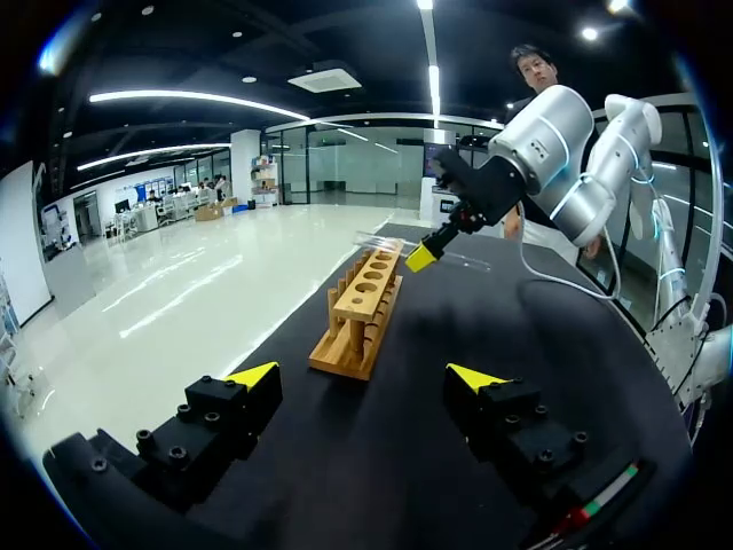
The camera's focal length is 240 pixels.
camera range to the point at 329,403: 0.21 metres
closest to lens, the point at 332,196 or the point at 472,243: the point at 472,243
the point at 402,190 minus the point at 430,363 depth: 5.43 metres
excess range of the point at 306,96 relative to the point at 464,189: 3.40 metres
